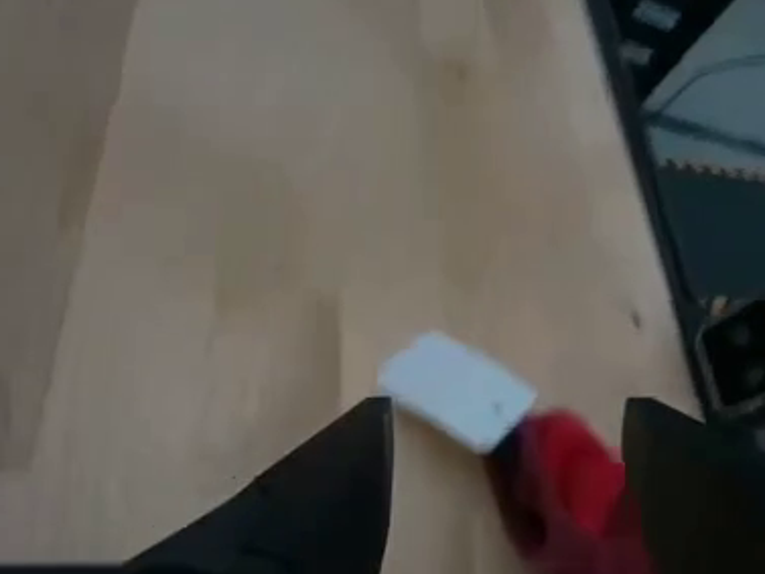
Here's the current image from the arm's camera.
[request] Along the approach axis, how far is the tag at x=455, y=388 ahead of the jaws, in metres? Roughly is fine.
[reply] 0.11
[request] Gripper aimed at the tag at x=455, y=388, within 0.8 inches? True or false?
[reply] false
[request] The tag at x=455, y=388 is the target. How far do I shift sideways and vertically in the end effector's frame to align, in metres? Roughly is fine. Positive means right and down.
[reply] (-0.01, 0.05)
